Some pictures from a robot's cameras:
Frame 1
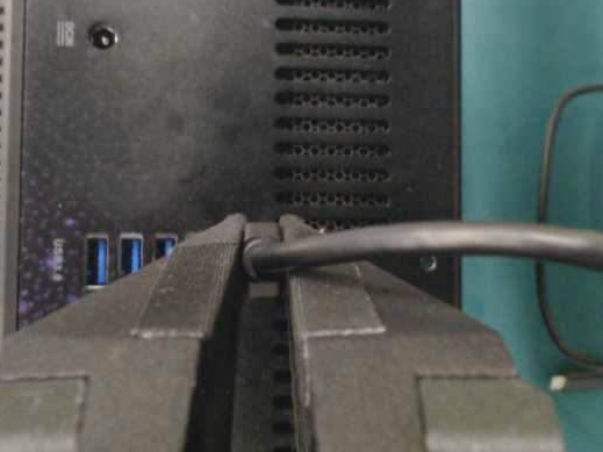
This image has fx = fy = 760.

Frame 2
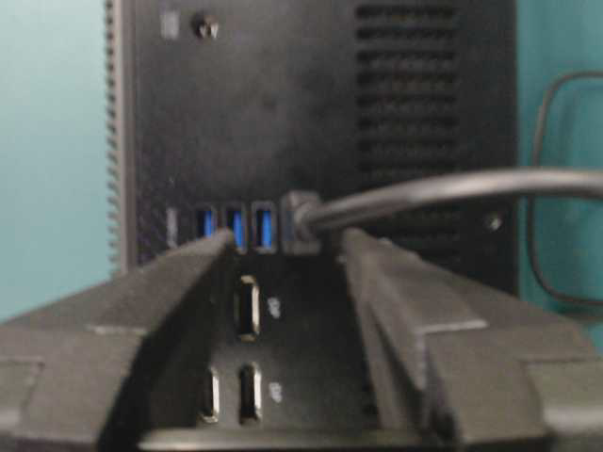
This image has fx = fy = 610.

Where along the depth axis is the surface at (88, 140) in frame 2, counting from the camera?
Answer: ~0.313 meters.
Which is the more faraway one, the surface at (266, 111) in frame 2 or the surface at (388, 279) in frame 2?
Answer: The surface at (266, 111) in frame 2.
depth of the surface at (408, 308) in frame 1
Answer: ~0.098 meters.
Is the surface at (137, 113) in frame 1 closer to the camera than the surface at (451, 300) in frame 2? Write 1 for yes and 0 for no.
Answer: 0
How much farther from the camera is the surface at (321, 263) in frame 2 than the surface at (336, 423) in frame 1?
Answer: 0.094 meters.
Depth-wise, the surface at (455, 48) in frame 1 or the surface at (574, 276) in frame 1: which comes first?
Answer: The surface at (455, 48) in frame 1.
